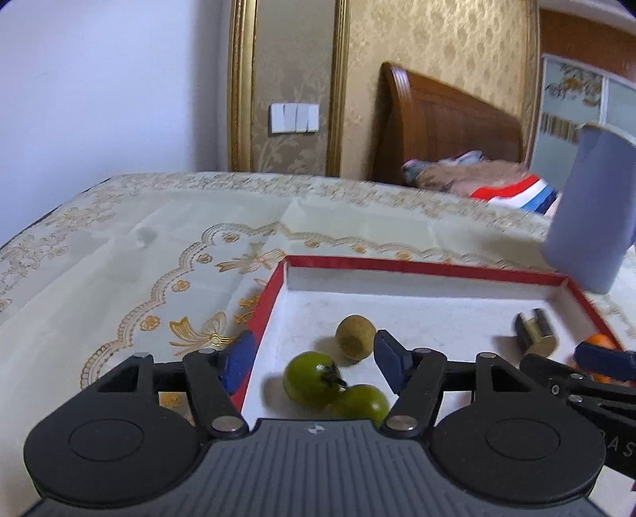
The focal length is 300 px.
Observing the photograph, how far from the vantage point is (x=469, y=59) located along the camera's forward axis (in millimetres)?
1264

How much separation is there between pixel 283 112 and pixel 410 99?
22.28 inches

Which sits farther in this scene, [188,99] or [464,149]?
[464,149]

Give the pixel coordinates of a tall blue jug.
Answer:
[592, 207]

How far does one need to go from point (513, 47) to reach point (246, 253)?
265.0 cm

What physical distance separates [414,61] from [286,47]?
0.69m

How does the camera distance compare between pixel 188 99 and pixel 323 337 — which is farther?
pixel 188 99

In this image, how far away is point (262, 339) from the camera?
18.8 centimetres

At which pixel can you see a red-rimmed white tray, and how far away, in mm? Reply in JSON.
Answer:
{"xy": [274, 294], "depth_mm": 226}

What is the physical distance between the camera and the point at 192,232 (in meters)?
0.35

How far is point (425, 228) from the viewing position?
40.5 centimetres

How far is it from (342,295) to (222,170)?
719 millimetres

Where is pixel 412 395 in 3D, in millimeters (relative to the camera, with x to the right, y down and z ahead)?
(26, 35, 72)

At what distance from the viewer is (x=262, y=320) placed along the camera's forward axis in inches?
7.76

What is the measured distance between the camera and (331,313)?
0.24 m

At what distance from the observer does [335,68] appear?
0.83m

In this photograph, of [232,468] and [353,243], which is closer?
[232,468]

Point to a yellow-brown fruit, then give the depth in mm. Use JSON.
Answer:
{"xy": [355, 337], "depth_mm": 194}

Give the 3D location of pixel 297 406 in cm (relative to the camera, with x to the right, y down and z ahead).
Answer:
(-1.0, 8.5, 16.6)

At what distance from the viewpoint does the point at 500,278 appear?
0.25 meters
